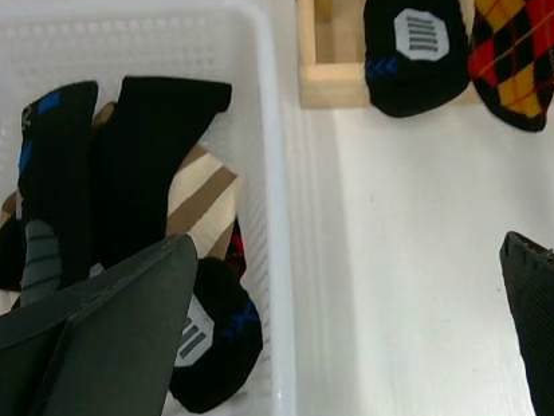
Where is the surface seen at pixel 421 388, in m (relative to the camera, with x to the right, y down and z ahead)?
(0.111, 0.138, 0.397)

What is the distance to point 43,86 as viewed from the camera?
0.46m

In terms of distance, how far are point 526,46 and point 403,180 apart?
17.1cm

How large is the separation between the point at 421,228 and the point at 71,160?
0.917 feet

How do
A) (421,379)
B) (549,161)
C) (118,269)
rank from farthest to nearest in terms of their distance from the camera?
1. (549,161)
2. (421,379)
3. (118,269)

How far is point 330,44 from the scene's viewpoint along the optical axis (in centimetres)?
49.4

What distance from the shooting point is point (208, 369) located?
1.204ft

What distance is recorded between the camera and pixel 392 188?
449 mm

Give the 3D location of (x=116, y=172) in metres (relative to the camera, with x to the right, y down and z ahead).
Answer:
(-0.125, -0.028, 0.427)

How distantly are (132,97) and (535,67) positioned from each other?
315mm

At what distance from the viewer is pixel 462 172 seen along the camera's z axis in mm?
448

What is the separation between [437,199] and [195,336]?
227 mm

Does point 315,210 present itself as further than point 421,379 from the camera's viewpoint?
Yes

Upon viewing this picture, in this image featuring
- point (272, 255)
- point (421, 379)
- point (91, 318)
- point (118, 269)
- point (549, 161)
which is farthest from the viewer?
point (549, 161)

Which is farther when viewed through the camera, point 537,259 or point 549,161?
point 549,161

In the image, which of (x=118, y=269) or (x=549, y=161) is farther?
(x=549, y=161)

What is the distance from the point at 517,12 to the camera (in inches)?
12.02

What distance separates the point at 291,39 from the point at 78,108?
0.20 m

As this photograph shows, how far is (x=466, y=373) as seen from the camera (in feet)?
1.30

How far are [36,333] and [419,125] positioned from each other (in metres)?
0.42

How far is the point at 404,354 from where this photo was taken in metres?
0.41

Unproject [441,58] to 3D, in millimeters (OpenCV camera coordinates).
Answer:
(134, -122, 408)

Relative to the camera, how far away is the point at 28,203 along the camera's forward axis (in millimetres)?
399
